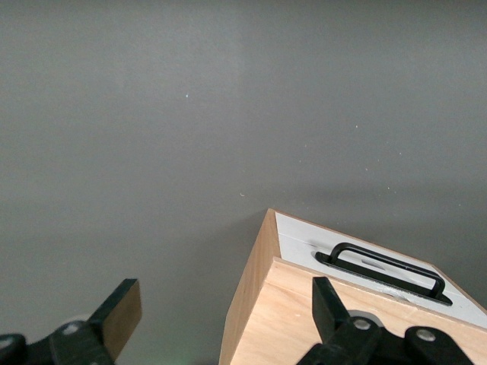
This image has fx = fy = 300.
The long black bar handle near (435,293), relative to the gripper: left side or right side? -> Right.
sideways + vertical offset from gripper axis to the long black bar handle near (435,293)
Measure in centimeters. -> Right by 28.2 cm; down by 11.4 cm.
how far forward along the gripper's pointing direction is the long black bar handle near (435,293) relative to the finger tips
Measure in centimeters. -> 24.6 cm.
